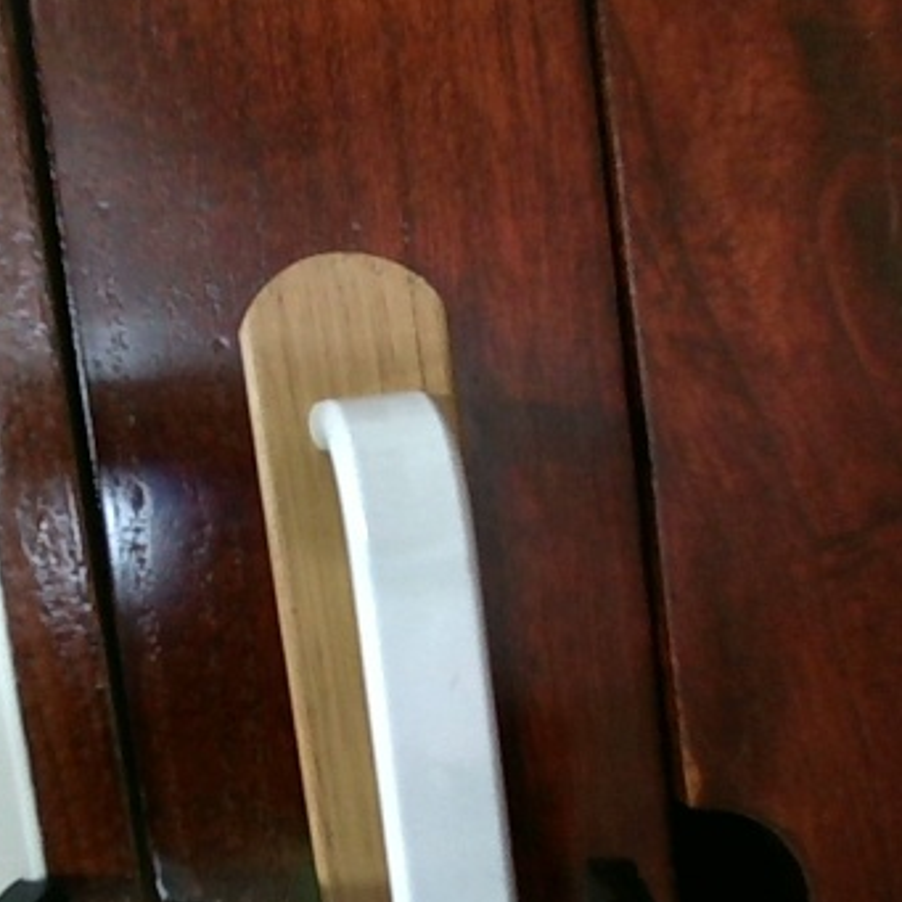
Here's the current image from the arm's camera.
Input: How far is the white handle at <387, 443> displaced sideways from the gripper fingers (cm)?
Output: 1.1 centimetres to the right
